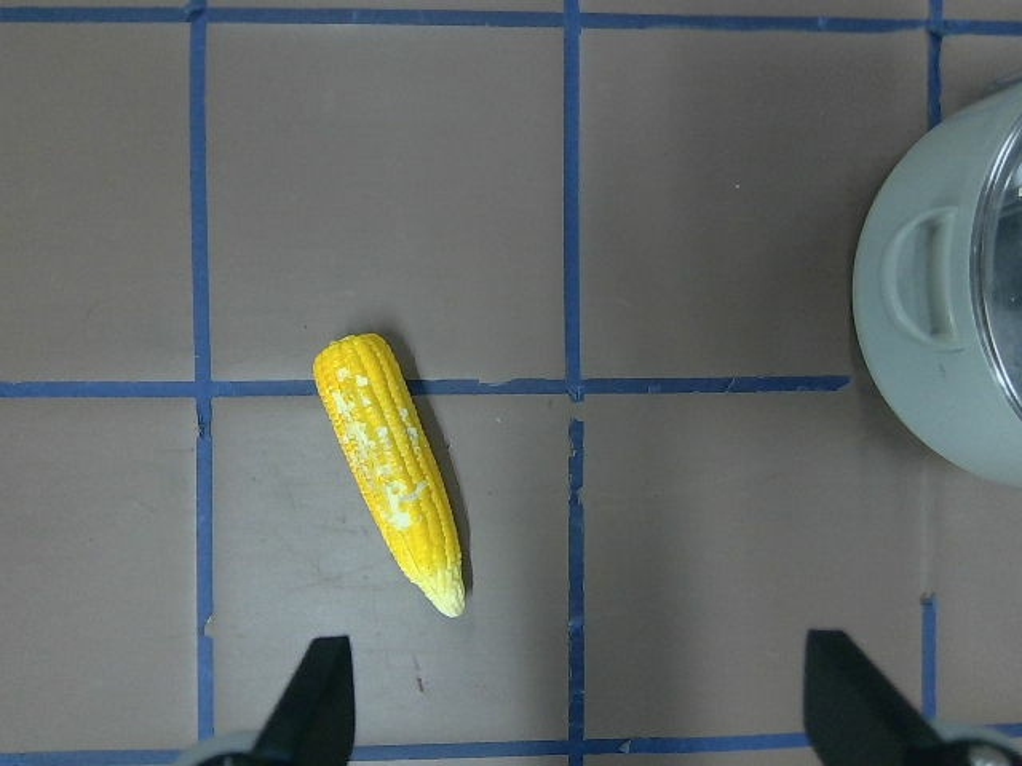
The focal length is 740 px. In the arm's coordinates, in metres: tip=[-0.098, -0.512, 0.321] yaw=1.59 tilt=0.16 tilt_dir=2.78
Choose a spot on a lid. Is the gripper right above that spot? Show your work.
Lid: pixel (998, 214)
Spot straight below the gripper: (510, 490)
Error right in the picture ~ 0.241 m
Error up in the picture ~ 0.145 m
Picture right, in the arm's axes = (cos(yaw), sin(yaw)) = (cos(1.59), sin(1.59)) = (-0.019, 1.000)
Picture up, in the arm's axes = (-sin(yaw), cos(yaw)) = (-1.000, -0.019)
Move = error right * picture right + error up * picture up = 0.241 * (-0.019, 1.000) + 0.145 * (-1.000, -0.019) = (-0.150, 0.238) m
New position = tip + move = (-0.098, -0.512) + (-0.150, 0.238) = (-0.248, -0.274) m
Length of the move = sqrt((-0.150)**2 + 0.238**2) = 0.281 m
Lined up (within 0.02 m)? 0.281 >= 0.02, so no
